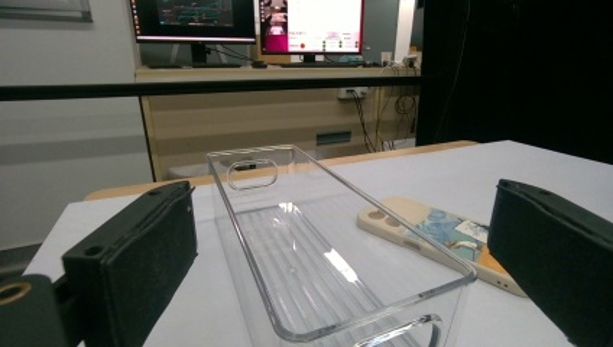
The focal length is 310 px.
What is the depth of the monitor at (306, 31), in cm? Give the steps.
Real size ≈ 61.5 cm
Edges: (260, 31), (362, 31)
Size in pixels = 362 − 260 = 102 px
Distance = focal length × real size / size in pixels = 310 × 61.5 / 102 = 186.9 cm
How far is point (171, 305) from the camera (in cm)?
22.9
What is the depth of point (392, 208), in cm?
35.8
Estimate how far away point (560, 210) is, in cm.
7.1
